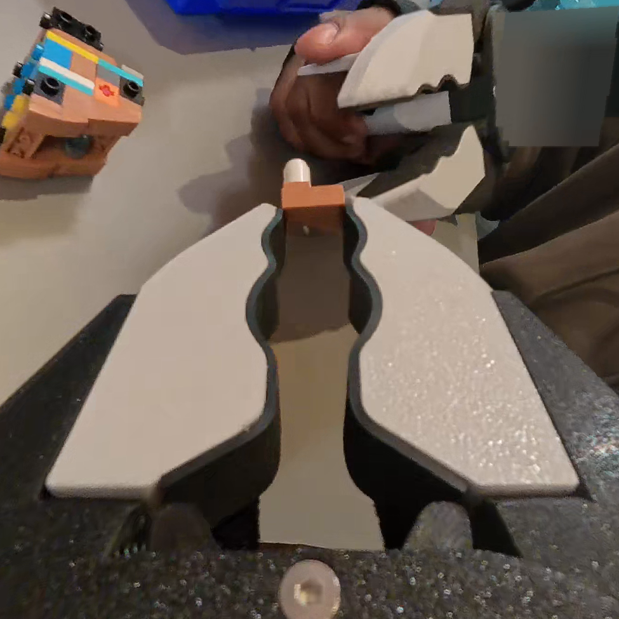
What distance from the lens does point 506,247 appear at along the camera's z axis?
428 millimetres

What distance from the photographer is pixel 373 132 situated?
0.790 ft

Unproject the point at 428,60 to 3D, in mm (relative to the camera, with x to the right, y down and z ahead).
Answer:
(41, -88, 167)

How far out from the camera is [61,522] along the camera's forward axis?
6.4 cm

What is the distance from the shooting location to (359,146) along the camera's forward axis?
249 millimetres

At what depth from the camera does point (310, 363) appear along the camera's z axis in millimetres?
225

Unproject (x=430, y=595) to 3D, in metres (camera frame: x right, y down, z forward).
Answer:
(0.012, 0.027, 0.054)

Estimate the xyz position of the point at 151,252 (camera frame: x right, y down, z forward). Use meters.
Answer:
(-0.058, -0.023, 0.188)

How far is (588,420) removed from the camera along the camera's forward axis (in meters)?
0.073

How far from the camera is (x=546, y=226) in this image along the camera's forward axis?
0.398m

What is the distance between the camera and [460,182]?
199 mm

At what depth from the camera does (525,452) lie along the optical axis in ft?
0.229
